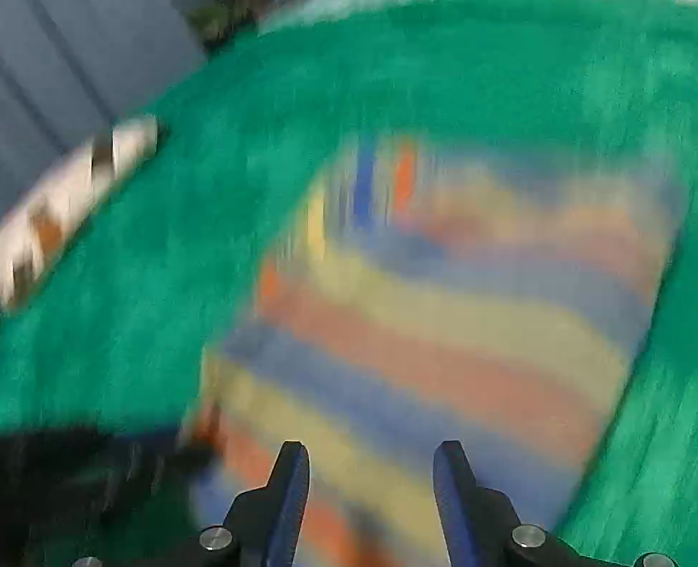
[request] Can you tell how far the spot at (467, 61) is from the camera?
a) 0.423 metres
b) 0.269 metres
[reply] a
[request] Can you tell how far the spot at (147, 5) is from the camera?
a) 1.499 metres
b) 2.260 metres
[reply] a
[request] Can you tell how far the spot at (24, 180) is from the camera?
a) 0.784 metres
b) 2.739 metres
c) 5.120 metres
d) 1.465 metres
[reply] d
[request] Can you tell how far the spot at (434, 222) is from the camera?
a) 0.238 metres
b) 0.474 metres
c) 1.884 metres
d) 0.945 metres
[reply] a
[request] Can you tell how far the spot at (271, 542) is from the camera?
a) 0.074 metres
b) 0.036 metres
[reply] a
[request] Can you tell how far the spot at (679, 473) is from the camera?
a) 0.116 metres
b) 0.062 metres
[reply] a
